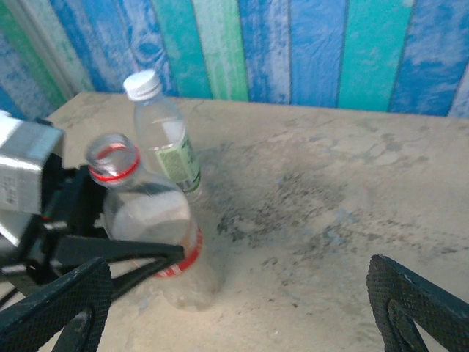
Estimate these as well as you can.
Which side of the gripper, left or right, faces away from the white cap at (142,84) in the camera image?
right

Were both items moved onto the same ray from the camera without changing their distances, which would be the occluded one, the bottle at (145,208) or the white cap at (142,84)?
the white cap

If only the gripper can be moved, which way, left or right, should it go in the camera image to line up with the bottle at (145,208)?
left

